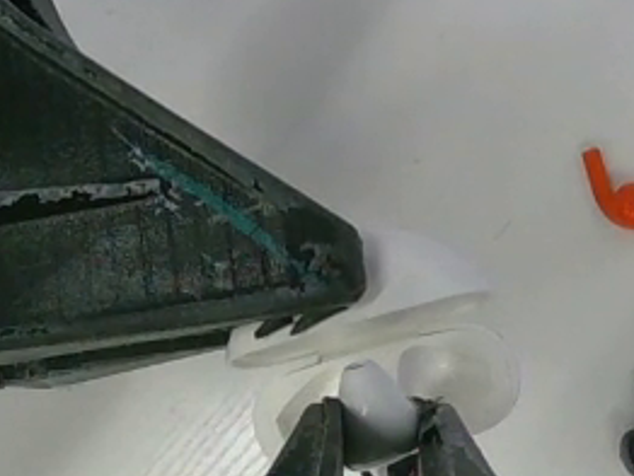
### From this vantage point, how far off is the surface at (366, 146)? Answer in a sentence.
That's 33.4 centimetres.

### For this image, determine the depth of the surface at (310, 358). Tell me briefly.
About 16.0 centimetres.

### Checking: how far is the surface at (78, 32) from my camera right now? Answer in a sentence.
I'd estimate 37.4 centimetres.

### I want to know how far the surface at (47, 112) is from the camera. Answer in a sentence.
It's about 15.6 centimetres away.

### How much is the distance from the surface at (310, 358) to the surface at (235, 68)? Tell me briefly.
Roughly 21.1 centimetres.

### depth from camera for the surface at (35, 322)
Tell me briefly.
Depth: 15.0 centimetres.

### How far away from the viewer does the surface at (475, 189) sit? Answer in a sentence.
It's 32.0 centimetres away.

